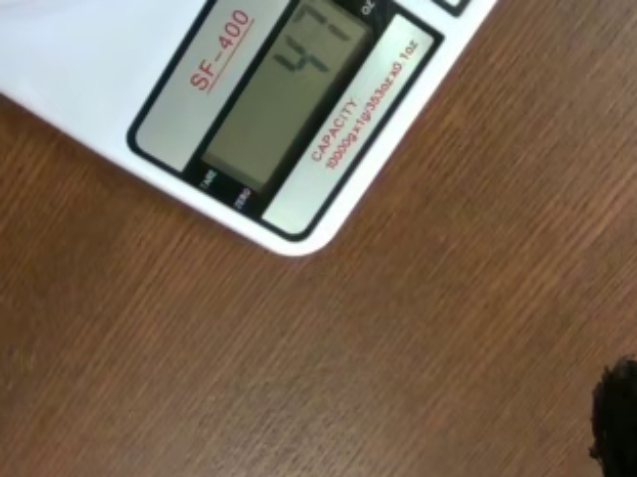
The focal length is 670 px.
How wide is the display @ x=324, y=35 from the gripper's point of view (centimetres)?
1.9
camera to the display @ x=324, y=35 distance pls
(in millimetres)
169
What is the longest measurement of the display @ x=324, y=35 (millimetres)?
51
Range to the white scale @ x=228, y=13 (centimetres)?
16.5
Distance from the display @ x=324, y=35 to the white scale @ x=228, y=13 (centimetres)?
2.5
